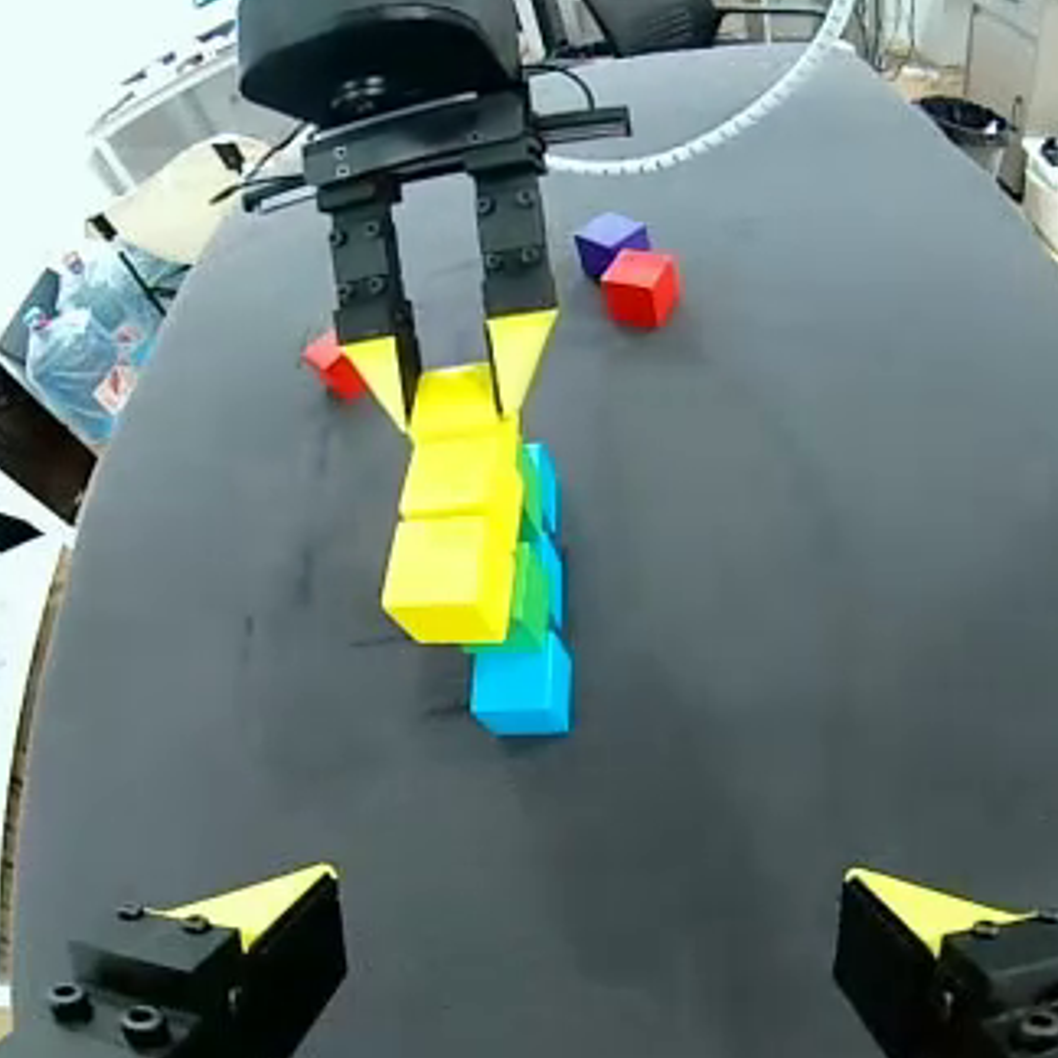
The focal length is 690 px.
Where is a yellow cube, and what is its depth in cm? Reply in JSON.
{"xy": [448, 563], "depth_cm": 19.9}
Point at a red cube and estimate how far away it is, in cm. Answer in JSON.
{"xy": [638, 285], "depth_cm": 32.2}
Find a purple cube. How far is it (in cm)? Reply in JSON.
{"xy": [609, 230], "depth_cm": 34.6}
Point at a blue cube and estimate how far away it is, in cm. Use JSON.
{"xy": [524, 687], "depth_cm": 24.1}
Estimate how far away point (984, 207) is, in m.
0.353
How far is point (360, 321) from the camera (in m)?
0.209
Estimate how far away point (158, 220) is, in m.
1.184
